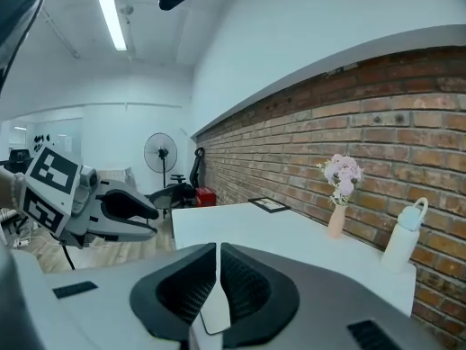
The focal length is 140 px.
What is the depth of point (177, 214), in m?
0.611
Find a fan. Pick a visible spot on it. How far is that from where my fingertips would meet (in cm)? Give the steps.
Where the fingertips would meet: pixel (211, 242), depth ≈ 10.7 cm
Fan: pixel (160, 151), depth ≈ 262.6 cm
Forward = object depth - fingertip depth = 262.6 - 10.7 = 251.9 cm
Right of the fingertips ≈ -120.6 cm
Down from the fingertips ≈ -61.0 cm
Total distance = √(forward² + right² + down²) = √(251.9² + (-120.6)² + (-61.0)²) = 285.9 cm
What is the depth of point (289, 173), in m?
0.735
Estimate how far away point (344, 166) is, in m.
0.335
